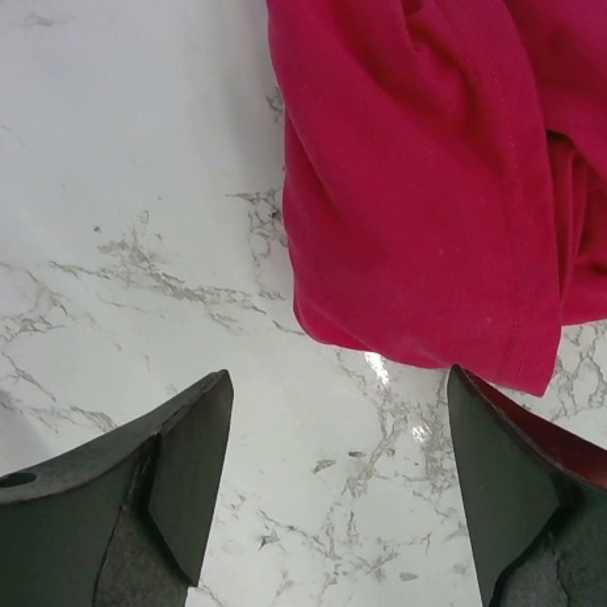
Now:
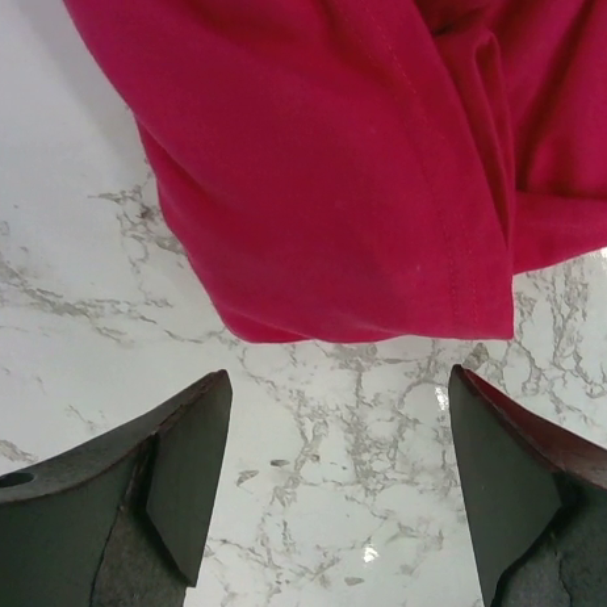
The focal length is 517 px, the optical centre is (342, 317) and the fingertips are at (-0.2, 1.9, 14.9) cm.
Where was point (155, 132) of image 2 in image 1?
[310, 149]
